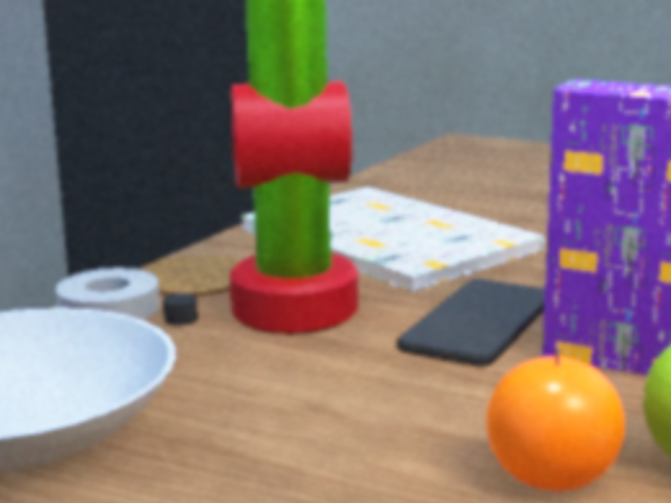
How far off is the bowl at <6, 388> from whoever took this picture? Tell me briefly.
Around 65.7 cm.

the depth at the spot at <370, 300>? Tell me briefly.
80.5 cm or so.

What distance separates the box at <625, 220> from the camera? Tell me briefly.
Approximately 64.6 cm.

How far apart are the box at <625, 220> and the book at <416, 238> in real space, point to point? Tell me briefly.
Just about 28.4 cm.

distance the phone at <476, 323> and the bowl at <6, 388>
Answer in a sentence.
They're about 30.1 cm apart.

Depth-wise, the book at <416, 238> or the spot at <274, 55>: which comes first? Tell me briefly.
Should be the spot at <274, 55>.

Could you estimate how far the phone at <476, 323> is from the camera? Answer in a sentence.
The depth is 73.5 cm.

